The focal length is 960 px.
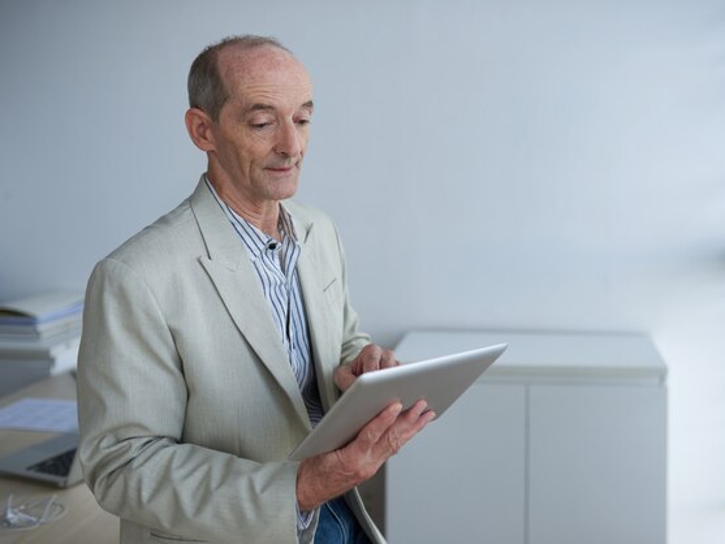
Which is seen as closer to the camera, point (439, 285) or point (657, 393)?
point (657, 393)

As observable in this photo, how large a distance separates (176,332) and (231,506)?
0.93ft

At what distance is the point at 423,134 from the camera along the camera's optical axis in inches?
134

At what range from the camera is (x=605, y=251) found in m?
3.32

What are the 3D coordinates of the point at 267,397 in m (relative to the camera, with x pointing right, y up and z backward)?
(-0.16, -0.21, -1.60)

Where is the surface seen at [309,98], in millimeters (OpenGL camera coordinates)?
(-93, 304, -1675)

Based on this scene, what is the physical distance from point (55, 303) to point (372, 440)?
240 centimetres

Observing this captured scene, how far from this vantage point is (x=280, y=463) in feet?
4.87

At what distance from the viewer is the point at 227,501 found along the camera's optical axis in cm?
145

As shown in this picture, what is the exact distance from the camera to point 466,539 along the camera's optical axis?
301 cm

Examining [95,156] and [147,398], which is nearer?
[147,398]

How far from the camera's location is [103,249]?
12.3ft

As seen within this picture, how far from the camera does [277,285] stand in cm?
175

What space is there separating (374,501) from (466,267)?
938mm

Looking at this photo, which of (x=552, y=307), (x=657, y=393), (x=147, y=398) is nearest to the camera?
(x=147, y=398)

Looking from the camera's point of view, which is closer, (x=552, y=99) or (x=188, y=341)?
(x=188, y=341)

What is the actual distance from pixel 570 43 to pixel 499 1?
0.29 metres

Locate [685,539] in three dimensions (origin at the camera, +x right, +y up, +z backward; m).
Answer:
(1.14, -0.95, -3.36)

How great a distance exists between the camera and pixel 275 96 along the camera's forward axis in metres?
1.62

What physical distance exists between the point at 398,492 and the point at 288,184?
1.64 metres

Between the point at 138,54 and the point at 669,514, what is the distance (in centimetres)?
257

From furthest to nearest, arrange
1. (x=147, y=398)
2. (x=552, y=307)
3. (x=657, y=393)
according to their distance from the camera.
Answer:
(x=552, y=307), (x=657, y=393), (x=147, y=398)

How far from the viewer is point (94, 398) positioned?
1.48m
